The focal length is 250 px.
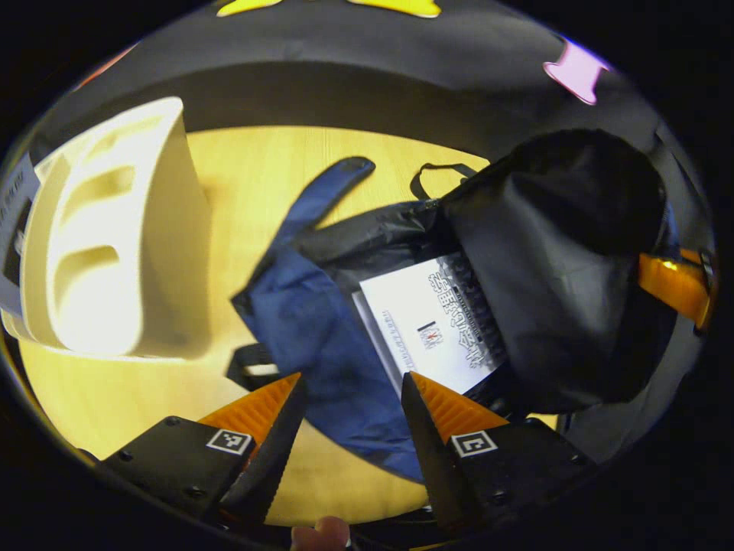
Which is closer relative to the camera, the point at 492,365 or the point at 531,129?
the point at 492,365

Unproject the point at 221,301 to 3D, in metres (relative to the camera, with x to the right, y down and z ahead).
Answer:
(-0.165, 0.034, 0.237)

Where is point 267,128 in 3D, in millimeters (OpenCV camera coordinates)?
(-190, -323, 359)

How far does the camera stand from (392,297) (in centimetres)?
22.4

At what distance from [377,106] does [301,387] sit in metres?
0.48

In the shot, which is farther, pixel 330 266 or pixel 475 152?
pixel 475 152

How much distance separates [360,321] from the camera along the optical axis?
23.3 cm

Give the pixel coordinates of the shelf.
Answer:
(112,245)

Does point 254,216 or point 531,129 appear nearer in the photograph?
point 254,216

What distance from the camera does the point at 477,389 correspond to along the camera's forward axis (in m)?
0.24

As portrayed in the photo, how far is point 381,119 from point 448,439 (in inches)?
20.51

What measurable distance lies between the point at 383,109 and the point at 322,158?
167 millimetres

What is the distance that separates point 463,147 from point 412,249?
42.1cm

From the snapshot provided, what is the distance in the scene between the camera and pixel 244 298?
0.21m

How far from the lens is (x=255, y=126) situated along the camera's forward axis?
1.141 feet

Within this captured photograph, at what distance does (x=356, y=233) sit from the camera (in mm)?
246

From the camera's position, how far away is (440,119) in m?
0.38

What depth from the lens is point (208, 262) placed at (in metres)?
0.25
